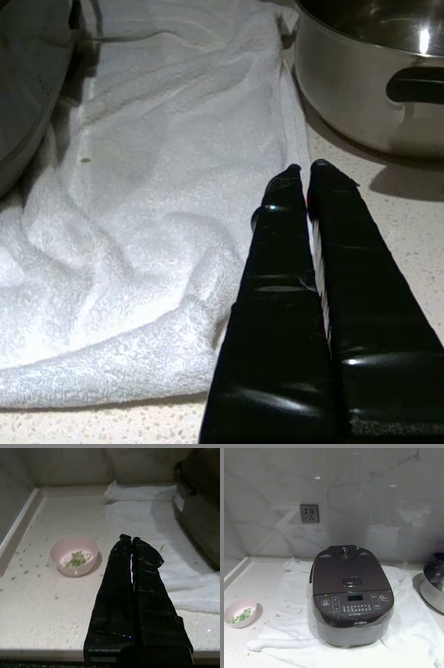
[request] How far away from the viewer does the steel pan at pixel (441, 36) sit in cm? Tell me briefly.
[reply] 53.9 centimetres from the camera.
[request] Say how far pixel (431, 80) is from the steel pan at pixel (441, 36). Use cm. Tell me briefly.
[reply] Somewhere around 24.6 centimetres.
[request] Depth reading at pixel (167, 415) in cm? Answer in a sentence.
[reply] That's 32.7 centimetres.
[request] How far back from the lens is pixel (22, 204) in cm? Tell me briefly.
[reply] About 42.5 centimetres.
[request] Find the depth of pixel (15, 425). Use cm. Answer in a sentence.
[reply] It's roughly 33.2 centimetres from the lens.
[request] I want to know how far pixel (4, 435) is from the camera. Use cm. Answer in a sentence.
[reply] I'd estimate 32.9 centimetres.
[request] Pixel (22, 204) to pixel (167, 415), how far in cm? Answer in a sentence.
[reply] It's about 20.2 centimetres.
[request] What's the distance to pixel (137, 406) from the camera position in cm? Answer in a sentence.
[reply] It's 33.1 centimetres away.
